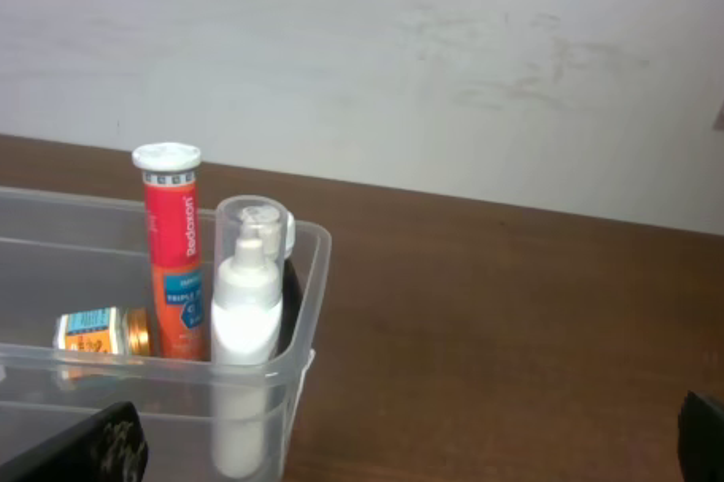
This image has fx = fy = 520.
the orange tube seen at x=175, y=260 left/right from fingers - 12.2 cm to the left
forward distance from the fingertips along the gripper's pointing direction to the orange tube seen at x=175, y=260 - 18.6 cm
